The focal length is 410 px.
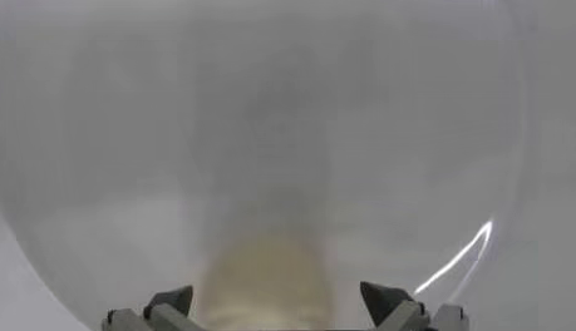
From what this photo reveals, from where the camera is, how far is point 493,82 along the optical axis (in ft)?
0.914

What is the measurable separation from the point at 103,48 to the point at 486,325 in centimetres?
31.4

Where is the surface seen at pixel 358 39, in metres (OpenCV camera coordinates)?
(0.043, -0.077, 0.266)

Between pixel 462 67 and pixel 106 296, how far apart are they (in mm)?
265

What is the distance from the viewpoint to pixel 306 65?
260 mm

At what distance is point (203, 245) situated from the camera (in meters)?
0.251

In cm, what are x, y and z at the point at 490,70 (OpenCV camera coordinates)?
(12.8, -6.0, 27.8)

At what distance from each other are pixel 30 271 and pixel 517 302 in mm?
331

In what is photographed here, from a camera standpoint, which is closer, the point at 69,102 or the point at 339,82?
the point at 69,102

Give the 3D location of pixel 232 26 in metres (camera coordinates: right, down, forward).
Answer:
(-0.033, -0.082, 0.250)

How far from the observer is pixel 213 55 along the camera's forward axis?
0.816 ft

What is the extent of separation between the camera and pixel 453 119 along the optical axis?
0.278m

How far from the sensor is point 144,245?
24.3 cm

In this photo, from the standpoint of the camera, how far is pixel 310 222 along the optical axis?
264 mm

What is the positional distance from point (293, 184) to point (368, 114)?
0.214ft

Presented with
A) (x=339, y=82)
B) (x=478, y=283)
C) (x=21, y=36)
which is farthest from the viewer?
(x=478, y=283)

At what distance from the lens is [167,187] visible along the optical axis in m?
0.246

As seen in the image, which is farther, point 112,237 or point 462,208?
point 462,208

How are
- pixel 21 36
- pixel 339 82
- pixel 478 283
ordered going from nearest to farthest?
1. pixel 21 36
2. pixel 339 82
3. pixel 478 283

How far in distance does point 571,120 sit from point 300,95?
0.199m

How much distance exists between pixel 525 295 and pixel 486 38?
0.602 ft

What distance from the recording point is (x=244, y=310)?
254 mm

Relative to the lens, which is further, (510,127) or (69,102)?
(510,127)
